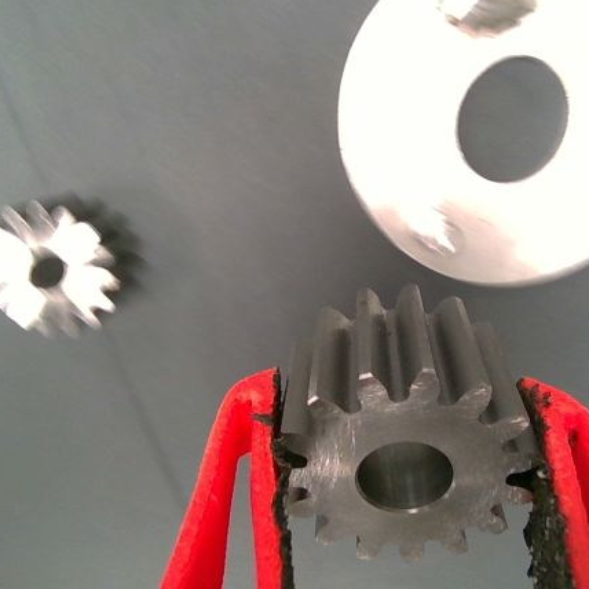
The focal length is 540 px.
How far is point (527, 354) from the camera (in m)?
0.25
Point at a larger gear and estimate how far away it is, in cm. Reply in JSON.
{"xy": [406, 416], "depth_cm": 7.6}
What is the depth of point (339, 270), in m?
0.24
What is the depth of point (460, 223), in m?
0.23
